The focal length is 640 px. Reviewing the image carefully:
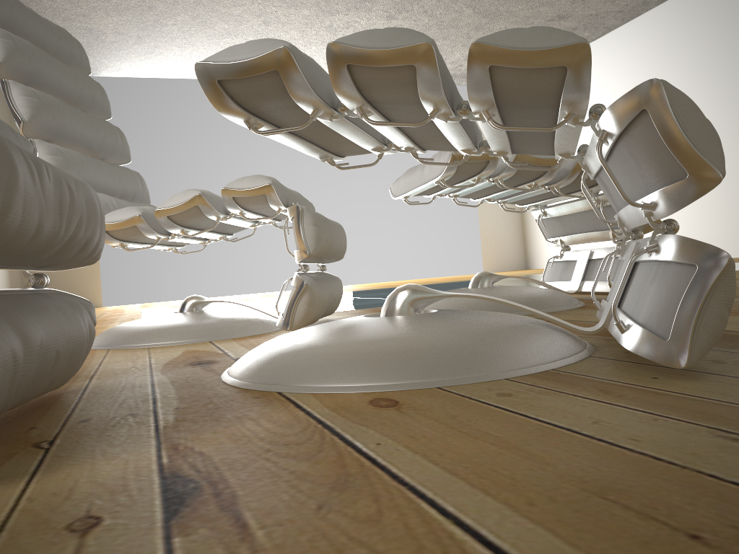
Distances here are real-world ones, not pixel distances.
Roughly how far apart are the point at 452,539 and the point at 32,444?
0.45 metres

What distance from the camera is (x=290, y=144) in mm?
1027

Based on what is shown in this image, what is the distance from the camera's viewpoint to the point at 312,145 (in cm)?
105

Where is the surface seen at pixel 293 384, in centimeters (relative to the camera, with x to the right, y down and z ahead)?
(-9, 15, 76)

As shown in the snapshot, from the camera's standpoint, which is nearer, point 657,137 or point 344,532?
point 344,532

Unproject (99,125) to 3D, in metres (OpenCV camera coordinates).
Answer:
(-0.79, -0.38, 1.86)

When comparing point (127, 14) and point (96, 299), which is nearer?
point (127, 14)

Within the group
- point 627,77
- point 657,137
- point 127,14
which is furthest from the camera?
point 627,77

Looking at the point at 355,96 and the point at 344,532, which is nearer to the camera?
the point at 344,532

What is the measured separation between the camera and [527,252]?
8450 millimetres

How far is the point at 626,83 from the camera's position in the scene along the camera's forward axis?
6.58 metres

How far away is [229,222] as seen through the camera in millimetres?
1701

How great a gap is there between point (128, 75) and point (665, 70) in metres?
5.45

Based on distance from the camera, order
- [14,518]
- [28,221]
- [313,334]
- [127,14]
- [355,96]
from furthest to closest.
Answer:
[127,14]
[313,334]
[355,96]
[28,221]
[14,518]

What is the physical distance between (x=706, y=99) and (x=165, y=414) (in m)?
6.15

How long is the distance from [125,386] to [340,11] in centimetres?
530

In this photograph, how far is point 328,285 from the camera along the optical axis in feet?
5.63

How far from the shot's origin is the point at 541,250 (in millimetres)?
8148

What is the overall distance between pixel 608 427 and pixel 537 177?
3.97 feet

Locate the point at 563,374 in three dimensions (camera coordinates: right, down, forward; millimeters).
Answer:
(219, 131, 723)

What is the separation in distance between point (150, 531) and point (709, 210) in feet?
20.6

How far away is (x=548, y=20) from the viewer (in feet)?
20.6

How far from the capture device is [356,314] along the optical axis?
2098 mm
